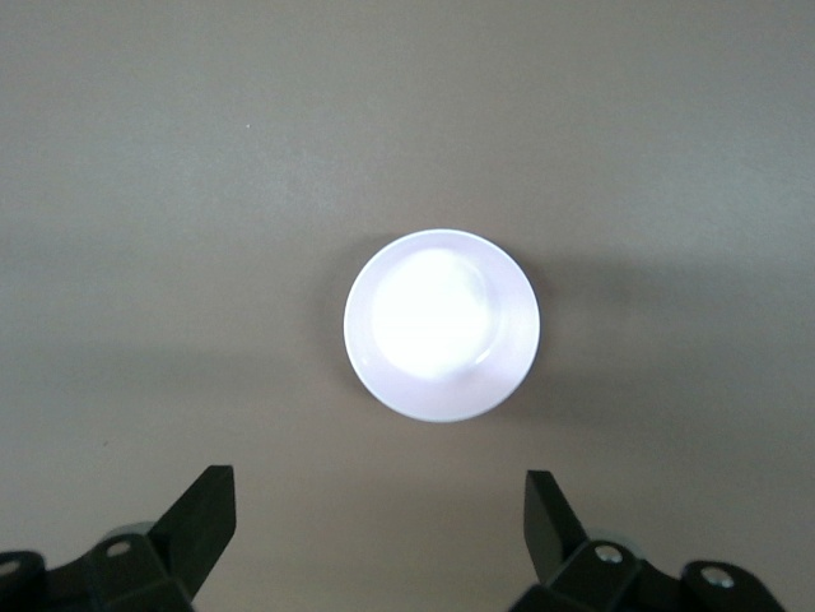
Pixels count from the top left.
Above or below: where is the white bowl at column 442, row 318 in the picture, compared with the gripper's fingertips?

above

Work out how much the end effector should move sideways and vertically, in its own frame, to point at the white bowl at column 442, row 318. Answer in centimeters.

right by 3.1, then up by 4.2

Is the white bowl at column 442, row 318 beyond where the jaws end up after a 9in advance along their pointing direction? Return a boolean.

false

